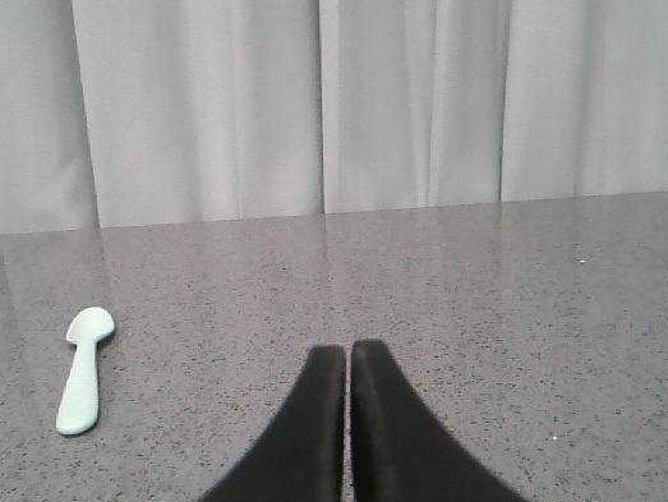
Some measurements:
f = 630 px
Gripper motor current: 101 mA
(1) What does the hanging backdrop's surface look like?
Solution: It is plain and pale, with soft vertical folds.
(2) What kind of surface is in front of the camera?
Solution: A speckled brownish-grey countertop
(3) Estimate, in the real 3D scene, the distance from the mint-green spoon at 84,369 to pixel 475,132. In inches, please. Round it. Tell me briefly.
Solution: Around 22 inches.
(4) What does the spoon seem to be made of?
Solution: It seems to be made of plastic or silicone.
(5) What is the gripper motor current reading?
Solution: The gripper motor current is 101 mA.
